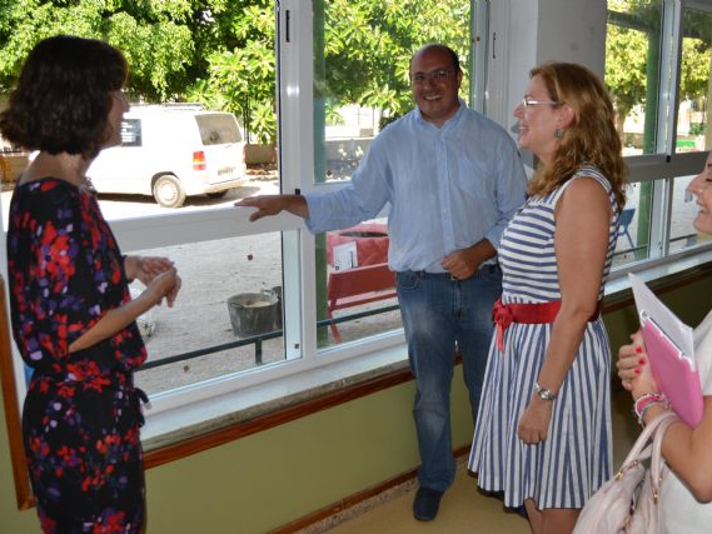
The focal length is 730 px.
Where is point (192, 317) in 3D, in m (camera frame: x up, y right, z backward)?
(-0.16, -0.51, -2.26)

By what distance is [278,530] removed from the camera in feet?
7.71

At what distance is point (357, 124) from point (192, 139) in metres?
0.68

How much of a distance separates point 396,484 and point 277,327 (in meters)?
0.77

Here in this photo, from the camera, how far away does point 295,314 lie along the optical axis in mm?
2502

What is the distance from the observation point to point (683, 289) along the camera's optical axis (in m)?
4.26

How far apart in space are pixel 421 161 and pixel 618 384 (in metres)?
2.18

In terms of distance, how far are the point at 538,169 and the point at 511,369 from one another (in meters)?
0.48

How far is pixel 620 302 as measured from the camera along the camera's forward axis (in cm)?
364

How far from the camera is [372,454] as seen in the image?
2.61 m

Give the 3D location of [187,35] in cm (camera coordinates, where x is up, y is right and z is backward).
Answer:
(66, -48, -206)

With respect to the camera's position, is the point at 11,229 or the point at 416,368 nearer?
the point at 11,229

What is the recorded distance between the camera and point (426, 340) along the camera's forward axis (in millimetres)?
2400

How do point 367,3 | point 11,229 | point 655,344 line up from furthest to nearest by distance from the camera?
point 367,3 > point 11,229 > point 655,344

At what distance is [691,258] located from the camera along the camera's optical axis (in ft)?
15.0

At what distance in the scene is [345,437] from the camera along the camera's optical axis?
2.50 metres

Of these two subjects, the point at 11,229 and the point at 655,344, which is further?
the point at 11,229

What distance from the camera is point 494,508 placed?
2.66 metres

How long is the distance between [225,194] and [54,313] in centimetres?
102

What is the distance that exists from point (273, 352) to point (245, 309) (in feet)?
0.65

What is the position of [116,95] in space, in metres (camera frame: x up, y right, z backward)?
(0.32, -0.45, -1.37)

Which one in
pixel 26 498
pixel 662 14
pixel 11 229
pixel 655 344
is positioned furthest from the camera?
pixel 662 14

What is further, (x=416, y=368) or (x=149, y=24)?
(x=416, y=368)
